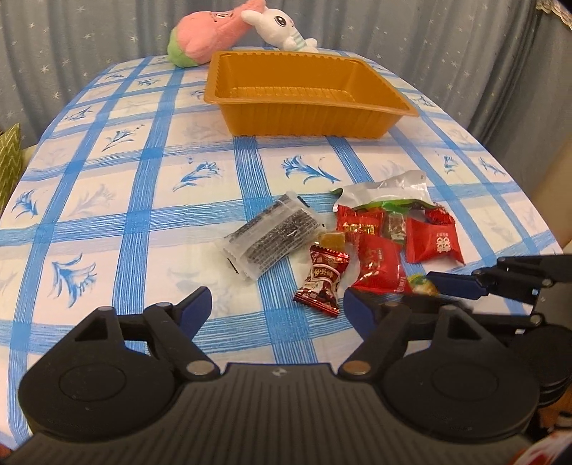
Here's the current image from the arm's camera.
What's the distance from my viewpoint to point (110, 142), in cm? 29.9 centimeters
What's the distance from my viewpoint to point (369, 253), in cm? 18.8 centimeters
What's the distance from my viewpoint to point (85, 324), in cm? 7.0 centimeters
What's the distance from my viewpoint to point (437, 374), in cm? 5.0 centimeters
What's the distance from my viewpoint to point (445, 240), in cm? 20.7 centimeters
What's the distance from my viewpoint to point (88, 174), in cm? 25.7 centimeters
